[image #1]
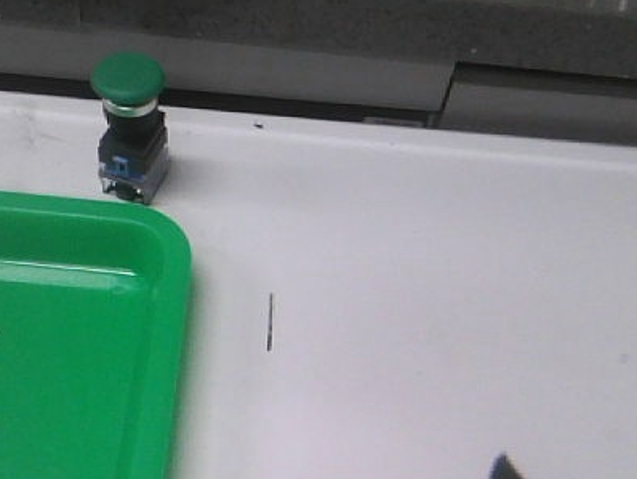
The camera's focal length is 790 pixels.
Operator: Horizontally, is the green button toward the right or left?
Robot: left
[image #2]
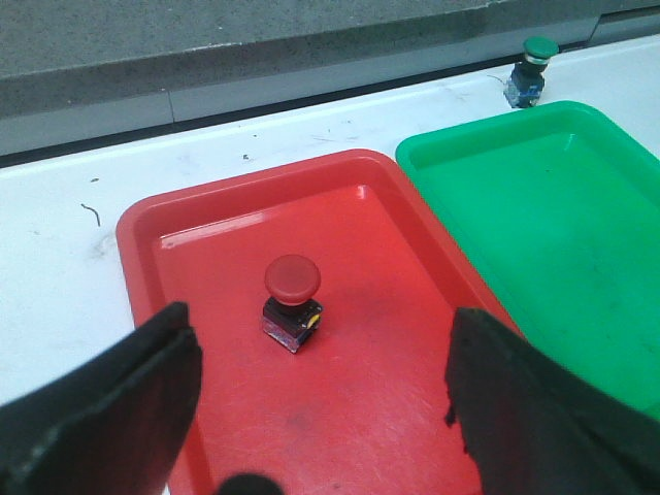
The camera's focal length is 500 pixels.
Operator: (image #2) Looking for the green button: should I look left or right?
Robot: right
